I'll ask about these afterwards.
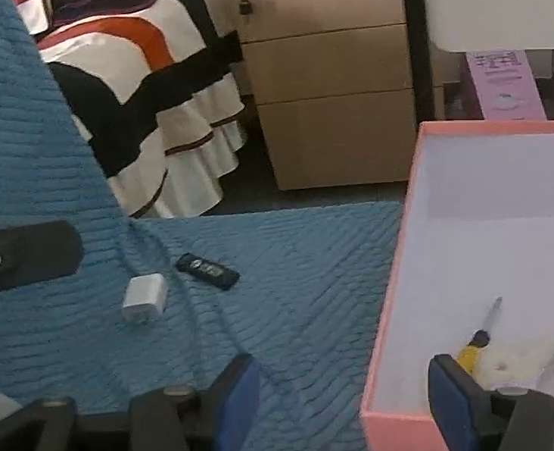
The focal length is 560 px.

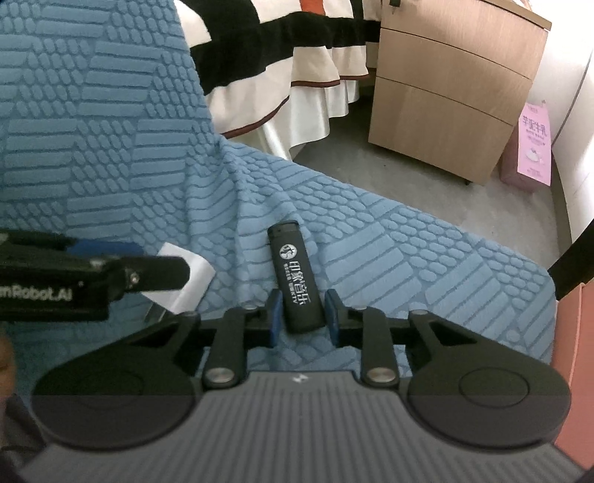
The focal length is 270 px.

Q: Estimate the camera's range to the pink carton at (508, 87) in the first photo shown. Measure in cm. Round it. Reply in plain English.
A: Approximately 126 cm.
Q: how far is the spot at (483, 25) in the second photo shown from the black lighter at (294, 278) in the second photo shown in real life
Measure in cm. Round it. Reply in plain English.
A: roughly 67 cm
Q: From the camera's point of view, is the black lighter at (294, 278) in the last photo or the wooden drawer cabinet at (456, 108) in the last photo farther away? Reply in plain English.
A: The wooden drawer cabinet is more distant.
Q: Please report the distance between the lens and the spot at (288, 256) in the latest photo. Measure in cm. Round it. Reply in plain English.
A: The spot at (288, 256) in the latest photo sits about 19 cm away.
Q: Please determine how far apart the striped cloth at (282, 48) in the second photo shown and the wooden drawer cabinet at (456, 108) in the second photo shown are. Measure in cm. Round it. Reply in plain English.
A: They're about 50 cm apart.
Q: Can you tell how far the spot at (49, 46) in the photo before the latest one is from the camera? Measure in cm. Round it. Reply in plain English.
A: The spot at (49, 46) in the photo before the latest one sits about 91 cm away.
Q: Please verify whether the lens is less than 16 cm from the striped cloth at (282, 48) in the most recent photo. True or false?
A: False.
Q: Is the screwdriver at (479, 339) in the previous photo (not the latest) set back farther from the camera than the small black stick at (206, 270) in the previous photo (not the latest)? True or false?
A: False.
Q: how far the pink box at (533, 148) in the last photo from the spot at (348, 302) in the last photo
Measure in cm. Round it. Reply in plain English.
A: Roughly 95 cm in a straight line.
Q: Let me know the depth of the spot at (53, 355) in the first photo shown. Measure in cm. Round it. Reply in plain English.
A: Roughly 56 cm from the viewpoint.
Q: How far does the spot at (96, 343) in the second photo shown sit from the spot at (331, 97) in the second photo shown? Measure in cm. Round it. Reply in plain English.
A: My estimate is 65 cm.
